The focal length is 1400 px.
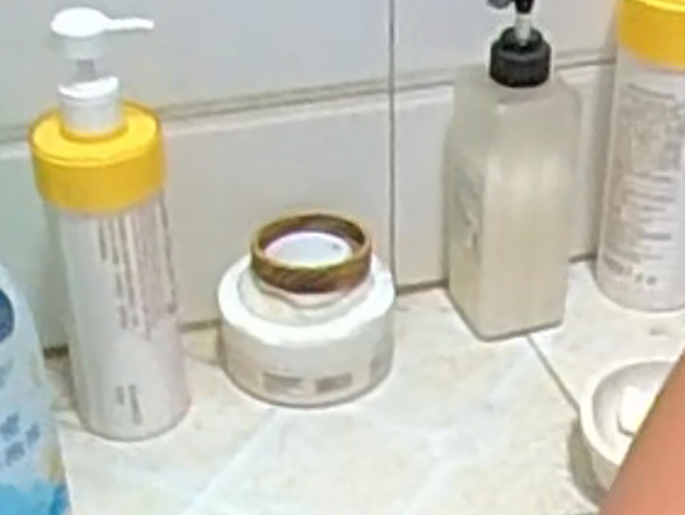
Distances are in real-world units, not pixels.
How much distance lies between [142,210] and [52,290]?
0.13 metres

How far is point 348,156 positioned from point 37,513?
0.29 m

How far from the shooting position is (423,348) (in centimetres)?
87.9

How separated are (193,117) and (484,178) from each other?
0.17 metres

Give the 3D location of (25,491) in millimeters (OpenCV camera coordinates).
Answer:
(-155, 115, 692)

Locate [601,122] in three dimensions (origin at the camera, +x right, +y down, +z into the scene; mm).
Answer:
(165, -86, 894)

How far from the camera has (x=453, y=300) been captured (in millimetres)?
921

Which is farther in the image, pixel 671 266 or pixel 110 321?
pixel 671 266

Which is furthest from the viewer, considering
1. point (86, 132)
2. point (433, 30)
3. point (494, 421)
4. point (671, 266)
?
point (433, 30)

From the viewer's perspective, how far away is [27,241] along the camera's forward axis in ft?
2.76

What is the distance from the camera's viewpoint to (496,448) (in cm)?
79.8

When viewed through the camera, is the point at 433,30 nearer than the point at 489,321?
No

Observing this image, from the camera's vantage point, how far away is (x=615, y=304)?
924mm

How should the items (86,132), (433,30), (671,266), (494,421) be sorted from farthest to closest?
(433,30), (671,266), (494,421), (86,132)

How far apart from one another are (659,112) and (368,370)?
23.9 cm

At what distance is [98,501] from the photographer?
756mm

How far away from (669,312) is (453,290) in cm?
14.3

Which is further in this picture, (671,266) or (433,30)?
(433,30)

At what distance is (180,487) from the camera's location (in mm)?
762

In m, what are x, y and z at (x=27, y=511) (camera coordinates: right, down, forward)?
(-0.156, 0.126, 0.698)

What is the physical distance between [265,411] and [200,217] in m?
0.13

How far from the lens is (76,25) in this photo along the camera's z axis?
688 mm

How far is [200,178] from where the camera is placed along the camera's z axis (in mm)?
850
